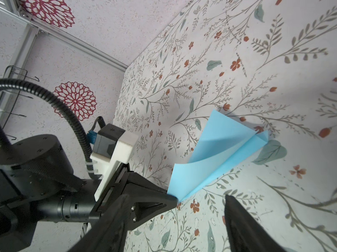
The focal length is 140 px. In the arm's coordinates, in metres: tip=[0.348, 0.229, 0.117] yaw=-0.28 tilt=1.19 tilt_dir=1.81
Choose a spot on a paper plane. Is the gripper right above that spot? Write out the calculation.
Paper plane: at (223, 153)
Spot straight below the gripper: (249, 201)
Error right in the image ~ -0.018 m
Error up in the image ~ 0.052 m
Image right, in the arm's axes = (cos(yaw), sin(yaw)) = (cos(-0.28), sin(-0.28)) = (0.961, -0.276)
Image up, in the arm's axes = (-sin(yaw), cos(yaw)) = (0.276, 0.961)
Move = error right * image right + error up * image up = -0.018 * (0.961, -0.276) + 0.052 * (0.276, 0.961) = (-0.003, 0.055) m
Goal = tip + move = (0.348, 0.229) + (-0.003, 0.055) = (0.345, 0.284) m
Distance to move = sqrt((-0.003)**2 + 0.055**2) = 0.055 m
Lined up (within 0.02 m)? 0.055 >= 0.02, so no
